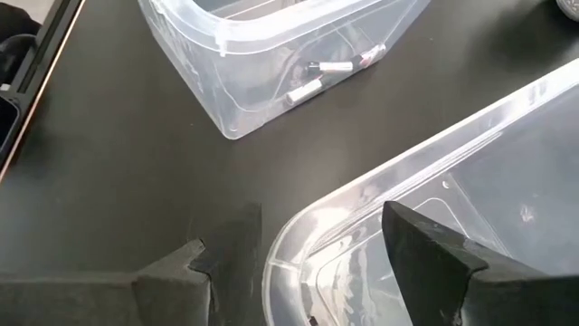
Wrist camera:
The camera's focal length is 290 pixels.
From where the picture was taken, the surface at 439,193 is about 28.0 cm away.
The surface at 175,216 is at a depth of 23.5 cm.
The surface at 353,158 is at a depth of 28.8 cm.
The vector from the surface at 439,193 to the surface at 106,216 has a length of 29.1 cm.
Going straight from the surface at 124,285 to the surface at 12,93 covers 29.3 cm.
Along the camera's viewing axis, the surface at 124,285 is 3.6 cm out.
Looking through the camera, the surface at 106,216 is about 22.5 cm away.
